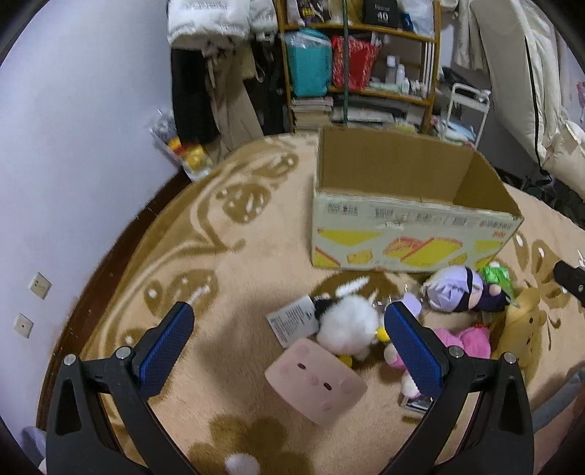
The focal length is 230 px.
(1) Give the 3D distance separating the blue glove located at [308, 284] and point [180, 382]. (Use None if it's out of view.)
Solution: None
(2) At which pixel can you see a cluttered bookshelf, and how far away, in m? (Use None if it's out of view.)
Solution: [361, 61], 0.71 meters
(3) What's the distance from my viewpoint to the beige carpet located at [238, 285]? (Use None if it's out of view.)
Solution: I'd say 0.26 meters.
(4) In this picture, how far from the camera is the paper tag? (Use None if it's out of view.)
Solution: It's roughly 0.23 meters from the lens.
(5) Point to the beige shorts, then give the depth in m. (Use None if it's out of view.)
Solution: None
(6) Locate an open cardboard box with one point. (Use None if it's out of view.)
Solution: [409, 204]
